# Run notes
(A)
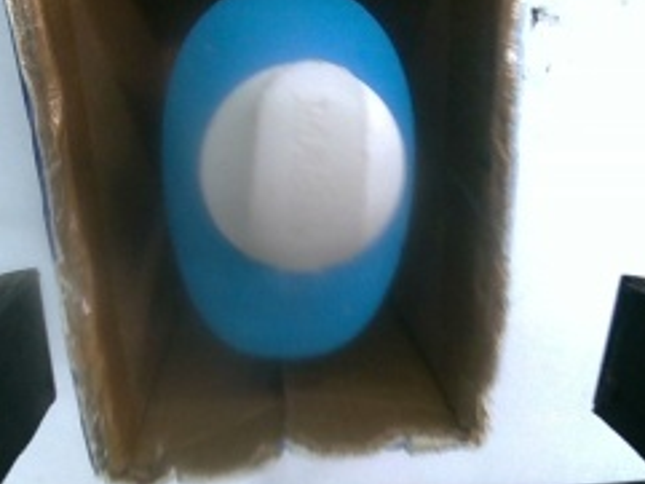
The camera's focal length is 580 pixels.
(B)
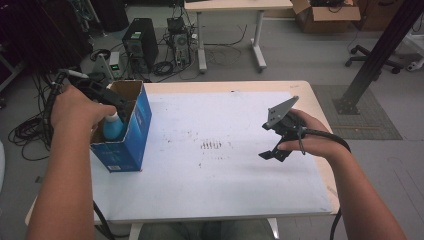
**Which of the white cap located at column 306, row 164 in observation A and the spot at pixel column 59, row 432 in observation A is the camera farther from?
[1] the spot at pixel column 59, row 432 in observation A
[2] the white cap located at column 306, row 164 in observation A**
[1] the spot at pixel column 59, row 432 in observation A

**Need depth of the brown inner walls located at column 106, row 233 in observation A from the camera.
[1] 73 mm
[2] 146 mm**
[2] 146 mm

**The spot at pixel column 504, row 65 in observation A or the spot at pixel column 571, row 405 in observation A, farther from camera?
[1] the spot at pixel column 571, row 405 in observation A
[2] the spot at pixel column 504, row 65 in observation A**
[1] the spot at pixel column 571, row 405 in observation A

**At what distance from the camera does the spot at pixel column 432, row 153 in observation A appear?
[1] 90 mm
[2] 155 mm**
[2] 155 mm

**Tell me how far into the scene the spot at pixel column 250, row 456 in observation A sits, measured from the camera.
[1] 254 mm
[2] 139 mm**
[2] 139 mm

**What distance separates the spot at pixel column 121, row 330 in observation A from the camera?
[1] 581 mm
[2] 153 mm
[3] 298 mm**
[2] 153 mm

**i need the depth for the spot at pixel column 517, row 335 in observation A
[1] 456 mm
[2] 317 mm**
[2] 317 mm

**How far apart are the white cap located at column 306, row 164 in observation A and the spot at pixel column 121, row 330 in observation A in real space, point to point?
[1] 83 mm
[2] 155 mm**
[1] 83 mm

